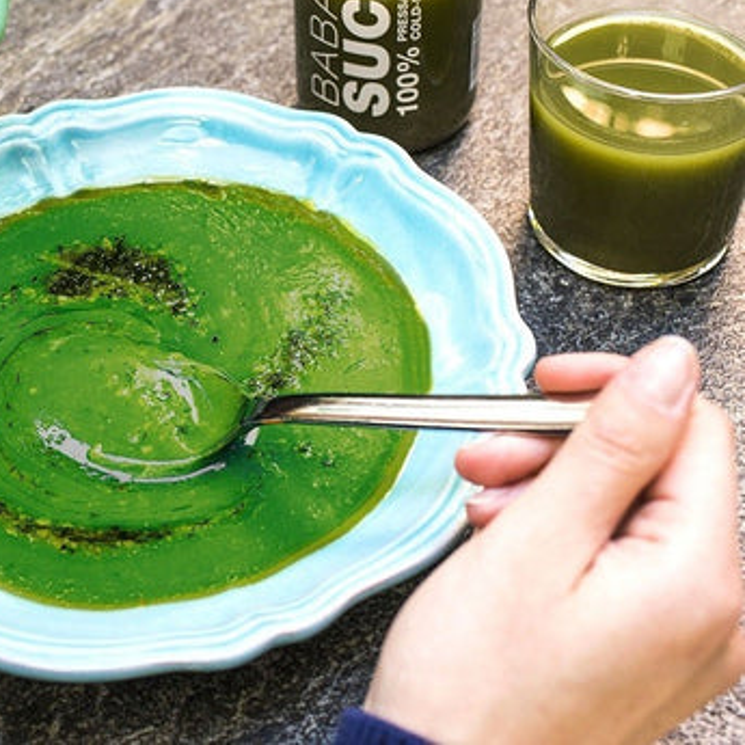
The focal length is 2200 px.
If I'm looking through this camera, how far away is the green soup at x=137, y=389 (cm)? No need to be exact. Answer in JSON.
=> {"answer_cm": 73}
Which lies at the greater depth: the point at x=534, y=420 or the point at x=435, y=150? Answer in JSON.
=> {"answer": "point at x=435, y=150"}
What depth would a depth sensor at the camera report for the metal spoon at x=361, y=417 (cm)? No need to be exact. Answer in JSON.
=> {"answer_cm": 68}
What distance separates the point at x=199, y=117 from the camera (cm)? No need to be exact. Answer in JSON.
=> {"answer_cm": 81}
